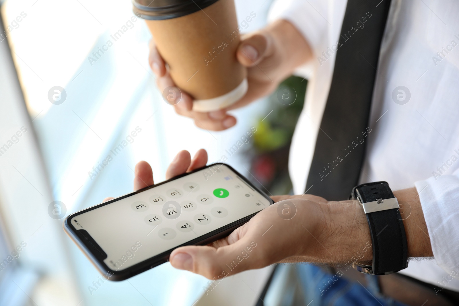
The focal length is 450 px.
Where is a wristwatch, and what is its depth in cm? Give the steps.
Pixel: (383, 228)
Opposite edges: (374, 182), (390, 273)
Size in the image = √((390 − 374)² + (273 − 182)²) = 92 px
Real size ≈ 6.0 cm
Depth = focal length × real size / size in the image = 450 × 6.0 / 92 = 29.3 cm
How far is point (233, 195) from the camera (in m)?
0.34
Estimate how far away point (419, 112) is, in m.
0.33
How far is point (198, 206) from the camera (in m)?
0.33
